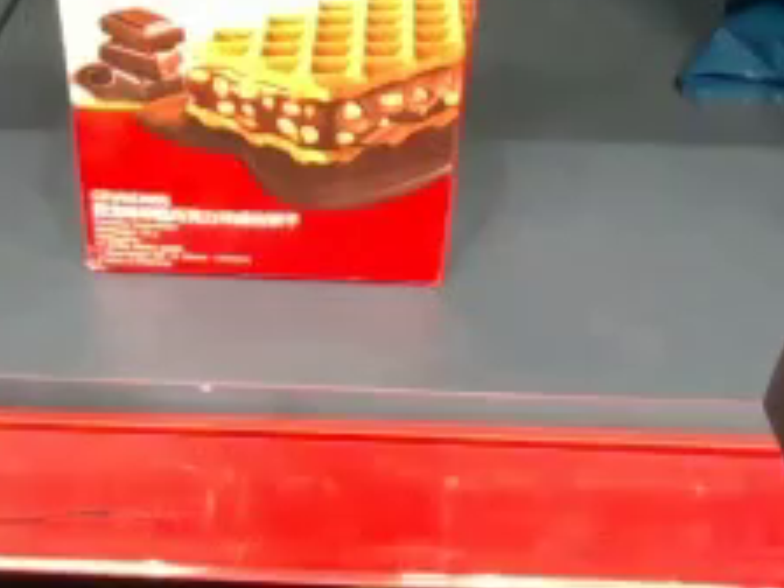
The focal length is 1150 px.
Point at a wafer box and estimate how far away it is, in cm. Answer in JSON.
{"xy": [271, 12], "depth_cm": 26.6}
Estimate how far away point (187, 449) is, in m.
0.271
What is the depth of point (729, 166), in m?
0.355
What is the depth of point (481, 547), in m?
0.270
